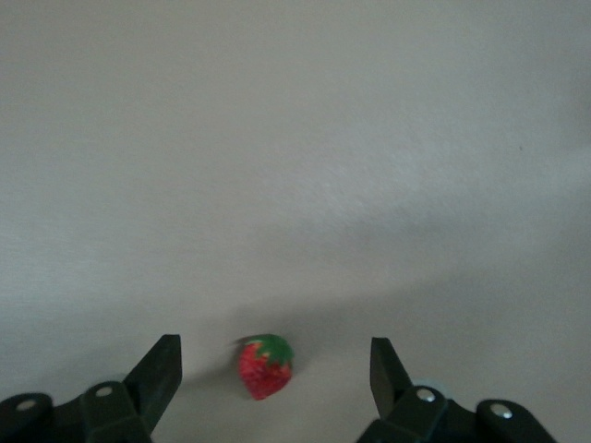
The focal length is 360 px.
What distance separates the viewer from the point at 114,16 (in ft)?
0.70

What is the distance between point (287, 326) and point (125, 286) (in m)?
0.10

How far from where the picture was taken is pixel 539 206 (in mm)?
270

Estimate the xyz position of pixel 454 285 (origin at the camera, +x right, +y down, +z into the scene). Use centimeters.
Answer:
(10.9, 4.2, 24.9)

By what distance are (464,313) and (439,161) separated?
0.357 ft

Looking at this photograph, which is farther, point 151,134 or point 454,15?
point 454,15

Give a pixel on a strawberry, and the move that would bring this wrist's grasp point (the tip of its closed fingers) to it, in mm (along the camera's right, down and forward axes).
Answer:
[265, 365], offset (-8, 14, 30)

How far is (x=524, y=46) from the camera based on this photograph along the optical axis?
11.03 inches

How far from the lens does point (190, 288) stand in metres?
0.21

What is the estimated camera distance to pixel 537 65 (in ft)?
0.92

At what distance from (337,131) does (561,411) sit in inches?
10.16

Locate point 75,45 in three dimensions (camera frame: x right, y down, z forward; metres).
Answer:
(-0.132, -0.106, 0.209)

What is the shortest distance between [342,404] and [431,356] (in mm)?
69

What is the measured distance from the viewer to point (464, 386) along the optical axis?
0.24 metres

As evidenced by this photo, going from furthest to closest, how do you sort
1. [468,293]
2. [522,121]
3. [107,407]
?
[522,121]
[468,293]
[107,407]

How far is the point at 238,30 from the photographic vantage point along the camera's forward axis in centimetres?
23.1

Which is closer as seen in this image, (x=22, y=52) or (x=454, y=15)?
(x=22, y=52)

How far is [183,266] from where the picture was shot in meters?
0.21
